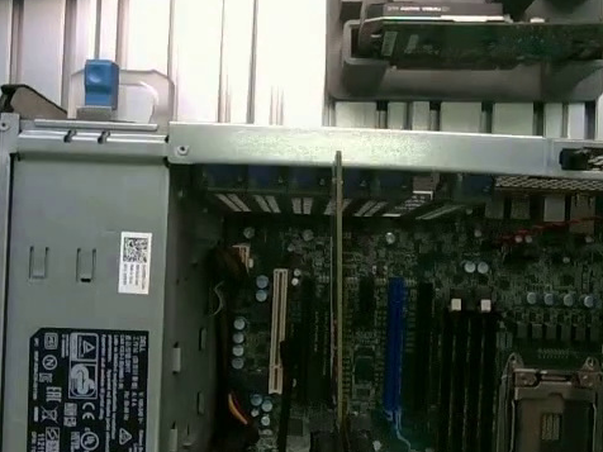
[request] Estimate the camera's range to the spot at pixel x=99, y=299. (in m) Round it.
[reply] Approximately 0.21 metres.
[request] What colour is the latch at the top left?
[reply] Blue
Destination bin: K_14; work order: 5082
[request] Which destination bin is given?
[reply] K_14
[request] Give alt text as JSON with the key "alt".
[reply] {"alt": "Top view of an open computer case with its motherboard, expansion slots and a black power supply label"}
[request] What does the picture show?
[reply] An open Dell computer case seen from above, with its motherboard and slots exposed, on a ribbed metal surface.
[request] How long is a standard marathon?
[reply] A standard marathon is about 42.2 kilometres long.
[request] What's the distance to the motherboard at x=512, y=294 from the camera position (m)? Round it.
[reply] That's 0.35 metres.
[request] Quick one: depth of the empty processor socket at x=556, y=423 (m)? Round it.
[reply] About 0.34 metres from the camera.
